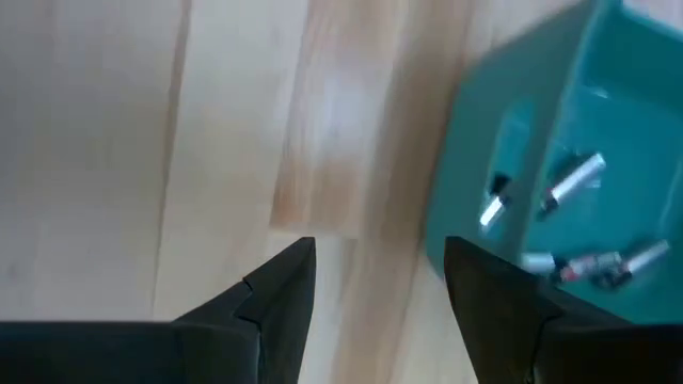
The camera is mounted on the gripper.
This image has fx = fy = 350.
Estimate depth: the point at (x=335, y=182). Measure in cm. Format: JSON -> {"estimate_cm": 16.0}
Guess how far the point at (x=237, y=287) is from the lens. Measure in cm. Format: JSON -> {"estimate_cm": 7.2}
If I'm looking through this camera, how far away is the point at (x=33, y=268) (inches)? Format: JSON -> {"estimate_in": 5.2}
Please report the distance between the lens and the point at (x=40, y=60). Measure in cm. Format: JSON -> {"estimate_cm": 12.2}
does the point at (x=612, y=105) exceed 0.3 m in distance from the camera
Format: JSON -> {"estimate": false}
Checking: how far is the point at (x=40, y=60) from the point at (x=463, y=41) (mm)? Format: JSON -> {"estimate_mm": 173}
